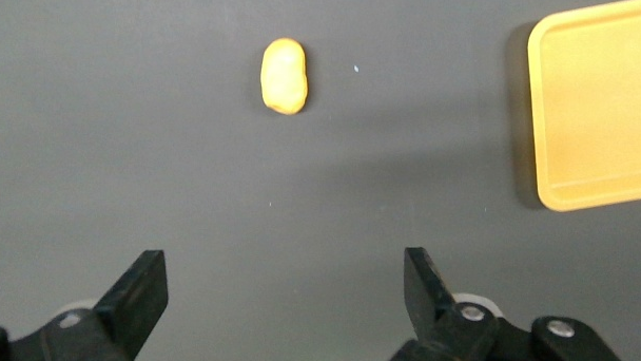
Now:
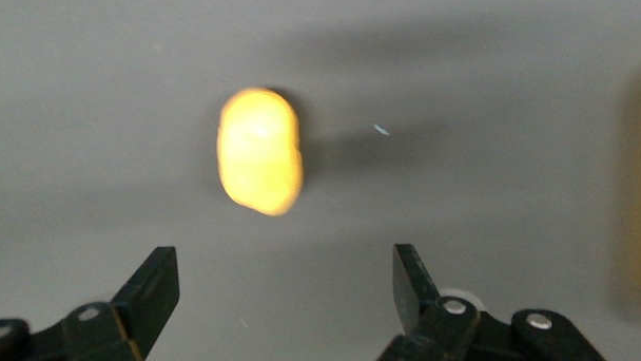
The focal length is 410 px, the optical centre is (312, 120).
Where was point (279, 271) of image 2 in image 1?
[294, 164]
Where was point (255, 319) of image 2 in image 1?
[277, 199]
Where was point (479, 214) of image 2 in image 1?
[419, 125]
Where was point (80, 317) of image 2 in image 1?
on the gripper
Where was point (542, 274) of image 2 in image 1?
[464, 169]
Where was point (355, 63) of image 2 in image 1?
[339, 28]
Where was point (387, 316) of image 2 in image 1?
[364, 198]
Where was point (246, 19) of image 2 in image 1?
[277, 2]
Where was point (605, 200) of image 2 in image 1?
[499, 116]
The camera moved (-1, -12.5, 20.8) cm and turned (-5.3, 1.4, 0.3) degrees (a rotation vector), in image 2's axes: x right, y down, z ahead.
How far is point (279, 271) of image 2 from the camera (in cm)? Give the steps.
Same point in image 1: (294, 164)
Lens distortion: small
Without the rotation = (294, 164) rotated by (5.3, -1.4, -0.3) degrees = (284, 126)
Parallax in y = 126 − 271 = -145 px
Pixels from centre = 126 − 120 = 6 px
Depth = (focal length × move down − pixels from centre × move ahead) / parallax = (410 × (-12.5) − 6 × 20.8) / (-145) = (-5125 − 124.8) / (-145) = -5249.8 / (-145) = 36.2 cm
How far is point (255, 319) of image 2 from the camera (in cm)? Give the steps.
Same point in image 1: (277, 199)
Lens distortion: small
Without the rotation = (277, 199) rotated by (5.3, -1.4, -0.3) degrees = (268, 161)
Parallax in y = 161 − 319 = -158 px
Pixels from centre = 161 − 120 = 41 px
Depth = (focal length × move down − pixels from centre × move ahead) / parallax = (410 × (-12.5) − 41 × 20.8) / (-158) = (-5125 − 852.8) / (-158) = -5977.8 / (-158) = 37.8 cm
